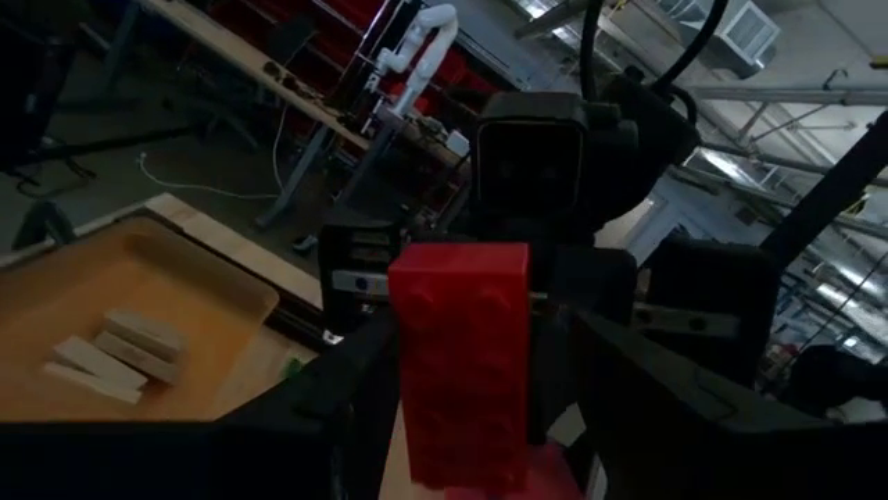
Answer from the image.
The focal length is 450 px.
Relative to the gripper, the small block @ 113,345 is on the left.
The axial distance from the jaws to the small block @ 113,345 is 0.257 meters.
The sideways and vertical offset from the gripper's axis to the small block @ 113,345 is 0.318 meters to the left and 0.162 meters down.
